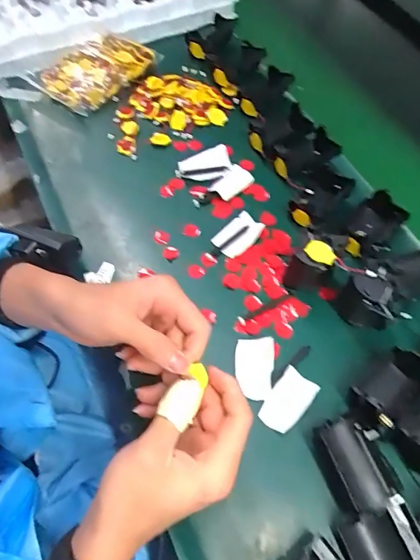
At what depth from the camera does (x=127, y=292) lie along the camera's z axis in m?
0.316

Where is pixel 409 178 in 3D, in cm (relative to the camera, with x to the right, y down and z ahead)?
(32.8, -16.6, 68.2)

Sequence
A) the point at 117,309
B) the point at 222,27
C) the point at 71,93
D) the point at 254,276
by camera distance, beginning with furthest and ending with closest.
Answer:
the point at 222,27 → the point at 71,93 → the point at 254,276 → the point at 117,309

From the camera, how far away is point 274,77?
56.5 centimetres

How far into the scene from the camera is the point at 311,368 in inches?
15.31

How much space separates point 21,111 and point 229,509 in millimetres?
531

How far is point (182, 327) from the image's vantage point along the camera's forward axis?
322 mm

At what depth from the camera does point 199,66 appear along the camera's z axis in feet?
1.919

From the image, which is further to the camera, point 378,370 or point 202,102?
point 202,102

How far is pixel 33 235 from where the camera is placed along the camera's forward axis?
40.7 centimetres

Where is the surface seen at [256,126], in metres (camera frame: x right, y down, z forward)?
(0.058, -0.192, 0.522)

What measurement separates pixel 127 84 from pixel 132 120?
67mm

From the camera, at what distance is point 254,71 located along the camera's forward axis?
57.5 centimetres

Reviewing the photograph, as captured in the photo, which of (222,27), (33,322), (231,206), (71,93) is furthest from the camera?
(222,27)

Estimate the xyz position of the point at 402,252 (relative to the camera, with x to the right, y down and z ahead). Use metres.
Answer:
(0.208, -0.030, 0.450)

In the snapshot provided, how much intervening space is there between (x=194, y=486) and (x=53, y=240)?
25.9cm

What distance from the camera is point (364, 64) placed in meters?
0.849

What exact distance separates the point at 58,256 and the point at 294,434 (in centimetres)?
27.2

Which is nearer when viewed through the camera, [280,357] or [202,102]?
[280,357]

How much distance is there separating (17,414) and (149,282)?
0.164m

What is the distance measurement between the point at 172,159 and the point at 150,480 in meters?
0.367

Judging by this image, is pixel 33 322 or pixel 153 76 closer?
pixel 33 322

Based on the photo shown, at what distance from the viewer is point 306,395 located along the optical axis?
37.3 centimetres
